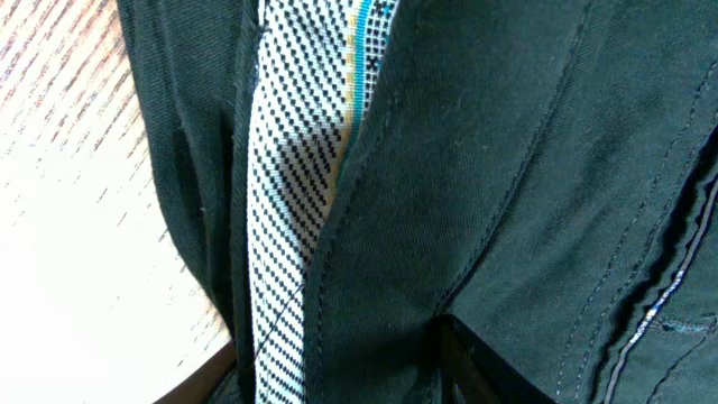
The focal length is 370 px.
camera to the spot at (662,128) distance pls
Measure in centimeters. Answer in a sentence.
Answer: From where the picture was taken, the spot at (662,128) is about 10.9 centimeters away.
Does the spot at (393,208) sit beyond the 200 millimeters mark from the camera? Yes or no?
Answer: No
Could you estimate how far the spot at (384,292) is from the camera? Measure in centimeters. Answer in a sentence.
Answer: The estimated depth of the spot at (384,292) from the camera is 8.9 centimeters.
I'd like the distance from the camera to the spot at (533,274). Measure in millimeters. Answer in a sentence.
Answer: Relative to the camera, the spot at (533,274) sits at a depth of 109 millimeters.
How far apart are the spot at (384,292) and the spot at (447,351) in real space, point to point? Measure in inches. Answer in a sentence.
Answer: A straight line from the spot at (384,292) to the spot at (447,351) would be 0.8 inches long.
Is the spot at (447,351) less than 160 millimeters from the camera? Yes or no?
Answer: Yes
